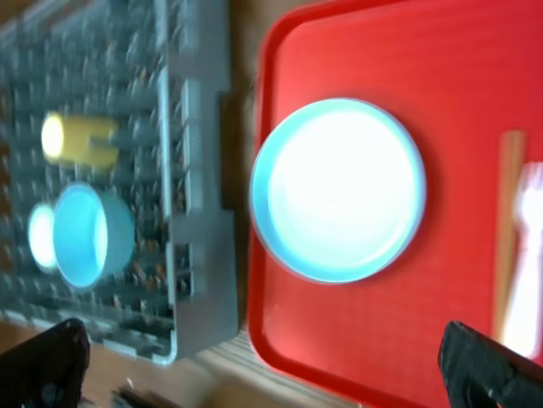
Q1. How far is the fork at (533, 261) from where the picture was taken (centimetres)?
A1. Around 29.4 cm

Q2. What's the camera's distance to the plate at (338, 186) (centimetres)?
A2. Around 39.3 cm

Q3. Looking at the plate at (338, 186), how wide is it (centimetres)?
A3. Around 19.0 cm

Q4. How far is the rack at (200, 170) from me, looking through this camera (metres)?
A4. Around 0.434 m

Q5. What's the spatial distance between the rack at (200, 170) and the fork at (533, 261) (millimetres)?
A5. Around 335 mm

